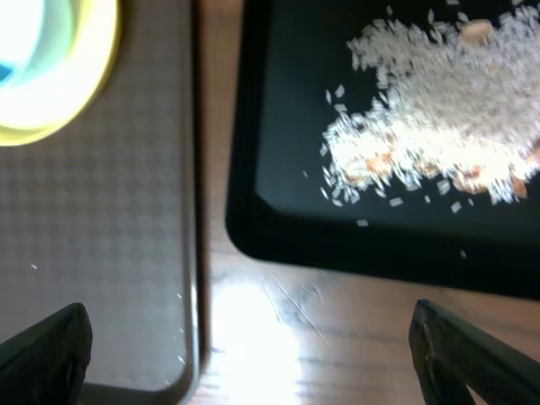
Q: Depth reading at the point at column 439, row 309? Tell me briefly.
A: Roughly 3.5 in from the viewpoint.
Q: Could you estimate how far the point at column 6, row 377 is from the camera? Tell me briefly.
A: Around 2.4 in.
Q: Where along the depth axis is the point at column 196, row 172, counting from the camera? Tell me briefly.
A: 10.1 in, roughly.
